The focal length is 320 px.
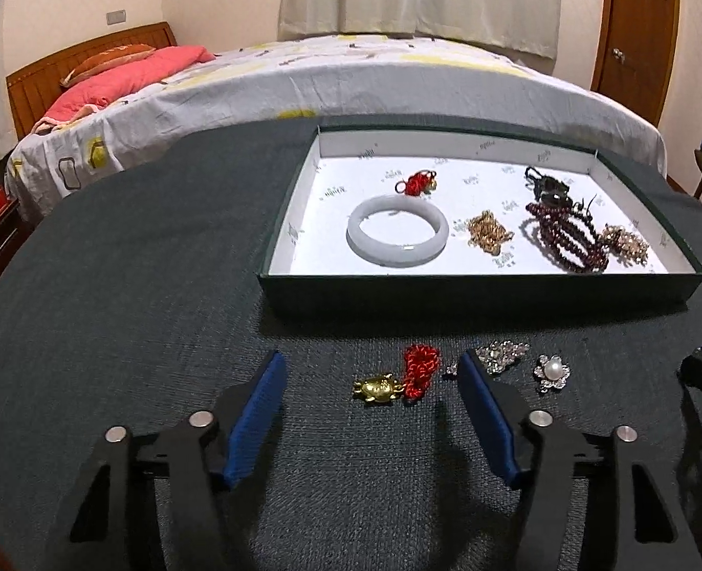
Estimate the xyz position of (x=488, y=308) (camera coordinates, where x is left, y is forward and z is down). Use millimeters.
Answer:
(-71, 154, 12)

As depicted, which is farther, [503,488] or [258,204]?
[258,204]

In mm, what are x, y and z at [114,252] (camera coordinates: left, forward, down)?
(214, 225, -27)

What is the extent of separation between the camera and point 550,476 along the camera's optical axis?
0.049 m

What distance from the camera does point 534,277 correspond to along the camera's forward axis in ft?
0.443

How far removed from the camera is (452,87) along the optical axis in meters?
0.449

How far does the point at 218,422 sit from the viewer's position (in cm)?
7.4

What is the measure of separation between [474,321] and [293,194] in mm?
145

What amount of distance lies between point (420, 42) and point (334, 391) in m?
1.563

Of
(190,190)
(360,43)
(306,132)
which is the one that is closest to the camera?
(190,190)

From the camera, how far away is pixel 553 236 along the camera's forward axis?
0.189 meters

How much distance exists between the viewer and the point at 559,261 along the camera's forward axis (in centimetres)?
18.8

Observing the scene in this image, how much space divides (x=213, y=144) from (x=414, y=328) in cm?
41.0

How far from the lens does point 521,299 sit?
0.149m

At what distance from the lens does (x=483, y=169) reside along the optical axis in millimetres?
282

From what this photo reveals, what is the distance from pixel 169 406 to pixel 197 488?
10.6 cm

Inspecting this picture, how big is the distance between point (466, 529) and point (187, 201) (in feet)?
1.058

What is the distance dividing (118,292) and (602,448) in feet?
0.923

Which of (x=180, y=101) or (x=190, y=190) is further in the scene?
(x=180, y=101)

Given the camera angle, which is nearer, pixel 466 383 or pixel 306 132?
pixel 466 383

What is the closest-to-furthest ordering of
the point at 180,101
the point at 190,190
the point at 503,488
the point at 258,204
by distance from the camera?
the point at 503,488, the point at 258,204, the point at 190,190, the point at 180,101

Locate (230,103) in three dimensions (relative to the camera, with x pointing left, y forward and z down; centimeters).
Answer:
(23.8, 50.3, -34.5)

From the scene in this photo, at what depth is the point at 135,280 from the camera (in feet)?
0.653
